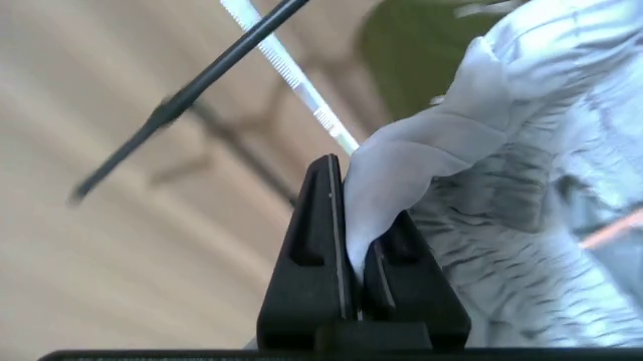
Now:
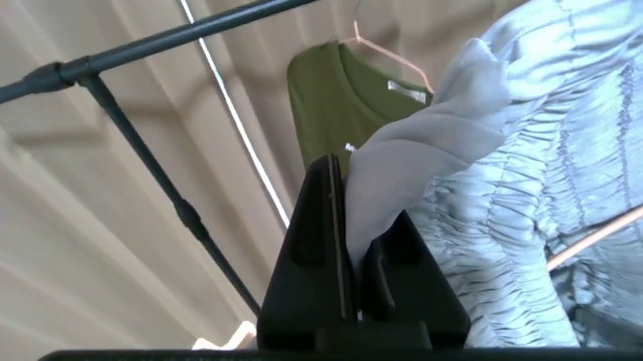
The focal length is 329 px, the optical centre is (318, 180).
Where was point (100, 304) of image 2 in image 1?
[248, 310]
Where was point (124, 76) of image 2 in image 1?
[215, 99]
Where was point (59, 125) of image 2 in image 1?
[179, 158]
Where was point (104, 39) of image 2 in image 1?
[193, 71]
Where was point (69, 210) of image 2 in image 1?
[204, 229]
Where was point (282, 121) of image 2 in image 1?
[363, 98]
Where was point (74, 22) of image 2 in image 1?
[169, 65]
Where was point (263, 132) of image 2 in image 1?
[347, 115]
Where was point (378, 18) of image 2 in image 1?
out of view
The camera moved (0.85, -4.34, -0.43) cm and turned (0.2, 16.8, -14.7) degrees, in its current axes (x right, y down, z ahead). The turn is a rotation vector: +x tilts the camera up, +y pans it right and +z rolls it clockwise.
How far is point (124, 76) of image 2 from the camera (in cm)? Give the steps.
Match in image 1: (215, 99)
Lens distortion: small
With the camera's turn undone = (215, 99) rotated by (-0.2, -16.8, 14.7) degrees = (125, 49)
Parallax in y = 49 − 76 = -27 px
Pixels from centre = 49 − 180 = -131 px
Depth = (focal length × move down − pixels from centre × move ahead) / parallax = (329 × (-4.34) − (-131) × (-0.43)) / (-27) = (-1427.86 − 56.33) / (-27) = -1484.19 / (-27) = 55.0 cm
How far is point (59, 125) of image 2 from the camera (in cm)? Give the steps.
Match in image 1: (179, 158)
Lens distortion: small
With the camera's turn undone = (179, 158) rotated by (-0.2, -16.8, 14.7) degrees = (59, 100)
Parallax in y = 100 − 125 = -25 px
Pixels from centre = 100 − 180 = -80 px
Depth = (focal length × move down − pixels from centre × move ahead) / parallax = (329 × (-4.34) − (-80) × (-0.43)) / (-25) = (-1427.86 − 34.4) / (-25) = -1462.26 / (-25) = 58.5 cm
